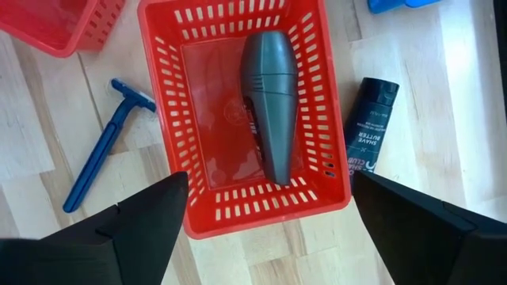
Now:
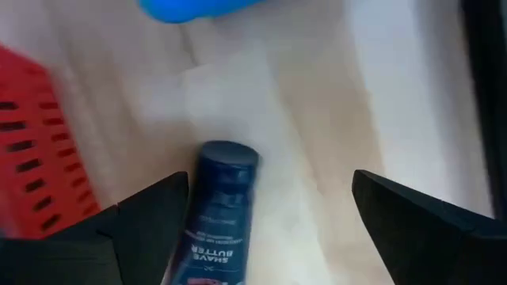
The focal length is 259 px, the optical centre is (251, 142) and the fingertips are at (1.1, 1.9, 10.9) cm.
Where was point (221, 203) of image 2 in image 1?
[382, 102]
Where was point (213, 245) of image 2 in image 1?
[372, 131]
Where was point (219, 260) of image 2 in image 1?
[372, 143]
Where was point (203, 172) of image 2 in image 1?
[372, 86]
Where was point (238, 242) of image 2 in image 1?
[384, 131]
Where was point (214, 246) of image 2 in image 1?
[372, 132]
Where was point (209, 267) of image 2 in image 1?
[363, 149]
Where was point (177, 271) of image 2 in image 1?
[346, 152]
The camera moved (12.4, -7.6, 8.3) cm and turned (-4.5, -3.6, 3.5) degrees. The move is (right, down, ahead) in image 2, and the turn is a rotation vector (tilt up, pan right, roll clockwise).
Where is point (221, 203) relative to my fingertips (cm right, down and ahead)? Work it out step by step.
Match in image 1: (382, 102)
Lens distortion: small
Without the rotation = (382, 102) rotated by (4.5, 3.6, -3.5) degrees = (402, 70)
Parallax in x = 402 − 221 = 181 px
Pixels from centre = 402 − 251 = 151 px
Depth = (focal length × move right − pixels from centre × move ahead) ÷ parallax = (259 × 12.4 − 151 × 8.3) ÷ 181 = (3211.6 − 1253.3) ÷ 181 = 1958.3 ÷ 181 = 10.8 cm
Right of the camera = (x − centre x) × depth ÷ focal length = (221 − 251) × 10.8 ÷ 259 = -1.3 cm
Down from the camera = (y − centre y) × depth ÷ focal length = (203 − 142) × 10.8 ÷ 259 = 2.5 cm
Offset = (right, down, depth) − fingertips = (-1.3, 2.5, 10.8) − (1.1, 1.9, 10.9) = (-2.4, 0.6, -0.1) cm
Would the fingertips close on that exact spot? maybe
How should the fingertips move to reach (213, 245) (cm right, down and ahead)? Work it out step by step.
Match in image 1: (372, 131)
Lens distortion: small
Without the rotation = (372, 131) rotated by (4.5, 3.6, -3.5) degrees = (392, 102)
Parallax in x = 392 − 213 = 179 px
Pixels from centre = 392 − 251 = 141 px
Depth = (focal length × move right − pixels from centre × move ahead) ÷ parallax = (259 × 12.4 − 141 × 8.3) ÷ 179 = (3211.6 − 1170.3) ÷ 179 = 2041.3 ÷ 179 = 11.4 cm
Right of the camera = (x − centre x) × depth ÷ focal length = (213 − 251) × 11.4 ÷ 259 = -1.7 cm
Down from the camera = (y − centre y) × depth ÷ focal length = (245 − 142) × 11.4 ÷ 259 = 4.5 cm
Offset = (right, down, depth) − fingertips = (-1.7, 4.5, 11.4) − (1.1, 1.9, 10.9) = (-2.8, 2.6, 0.5) cm
Would the fingertips close on that exact spot? no
